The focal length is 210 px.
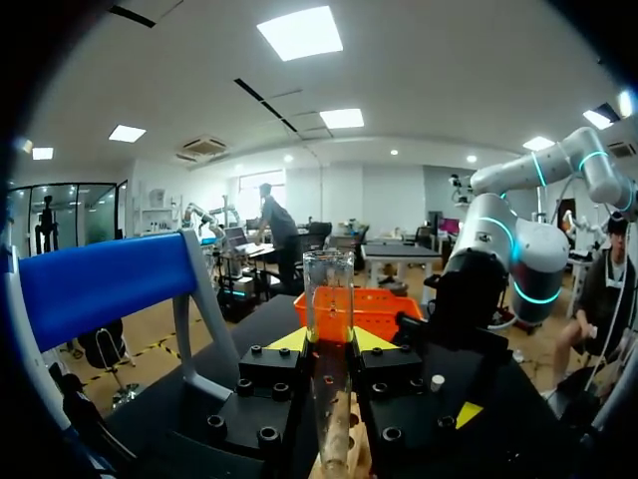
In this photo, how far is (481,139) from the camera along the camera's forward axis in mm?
2737

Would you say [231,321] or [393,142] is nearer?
[231,321]

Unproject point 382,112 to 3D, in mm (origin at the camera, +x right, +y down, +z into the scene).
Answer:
(765, -2008, 2550)

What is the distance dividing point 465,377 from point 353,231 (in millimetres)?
3838

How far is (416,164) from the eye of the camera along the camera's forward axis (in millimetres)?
4701

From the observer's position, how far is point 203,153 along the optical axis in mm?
3509

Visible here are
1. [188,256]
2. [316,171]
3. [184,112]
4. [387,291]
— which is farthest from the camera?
[316,171]

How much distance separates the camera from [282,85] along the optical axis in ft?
6.06

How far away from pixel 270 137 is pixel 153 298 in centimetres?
398.3

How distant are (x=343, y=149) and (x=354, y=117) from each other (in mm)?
1293

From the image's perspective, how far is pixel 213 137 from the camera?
116.11 inches

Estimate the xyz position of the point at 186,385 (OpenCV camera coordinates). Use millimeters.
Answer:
(-255, 243, 255)

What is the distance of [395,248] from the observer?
82.57 inches

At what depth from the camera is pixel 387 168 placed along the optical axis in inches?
191.94

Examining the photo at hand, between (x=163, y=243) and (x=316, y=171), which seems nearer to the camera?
(x=163, y=243)

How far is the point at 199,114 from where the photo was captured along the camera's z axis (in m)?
2.08

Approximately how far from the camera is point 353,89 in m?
2.00

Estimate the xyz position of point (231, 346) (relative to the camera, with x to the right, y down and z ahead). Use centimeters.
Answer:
(-12.6, 12.4, 23.1)

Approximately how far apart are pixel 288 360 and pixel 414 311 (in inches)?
18.95

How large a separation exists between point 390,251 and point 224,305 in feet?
6.26

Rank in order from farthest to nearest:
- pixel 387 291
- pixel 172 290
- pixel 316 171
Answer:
pixel 316 171 → pixel 387 291 → pixel 172 290

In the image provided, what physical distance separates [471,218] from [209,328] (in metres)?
0.41

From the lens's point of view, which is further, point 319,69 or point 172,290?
point 319,69
